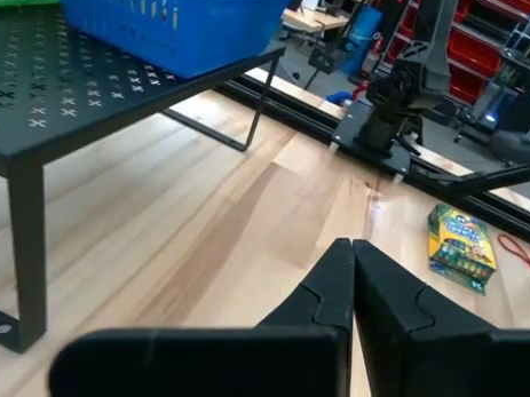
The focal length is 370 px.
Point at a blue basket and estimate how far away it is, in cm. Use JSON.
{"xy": [192, 30], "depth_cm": 21.4}
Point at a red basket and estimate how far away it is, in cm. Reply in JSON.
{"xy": [469, 52], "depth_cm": 361.5}
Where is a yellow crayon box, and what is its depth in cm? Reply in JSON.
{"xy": [459, 241], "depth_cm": 44.1}
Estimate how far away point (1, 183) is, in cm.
29.1
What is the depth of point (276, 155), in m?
0.488
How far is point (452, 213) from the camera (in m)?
0.490
